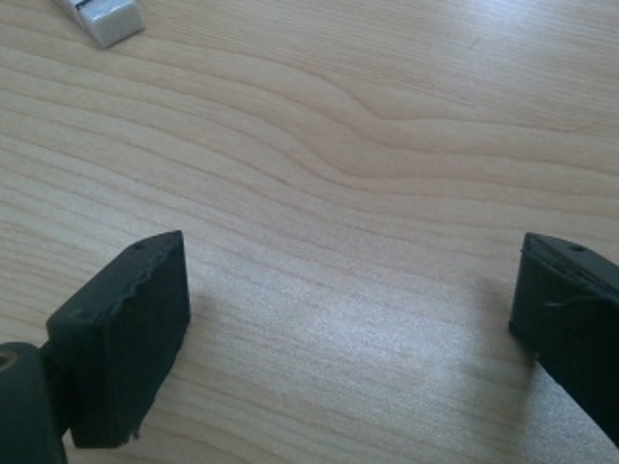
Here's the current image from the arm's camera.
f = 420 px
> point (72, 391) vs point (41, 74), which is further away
Point (41, 74).
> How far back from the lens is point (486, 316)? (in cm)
10.3 centimetres.
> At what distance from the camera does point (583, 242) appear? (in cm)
11.2 centimetres.
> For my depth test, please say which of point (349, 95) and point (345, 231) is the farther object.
Point (349, 95).
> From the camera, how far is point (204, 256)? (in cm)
11.1 centimetres.
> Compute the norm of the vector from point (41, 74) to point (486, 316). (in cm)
16.1 centimetres.
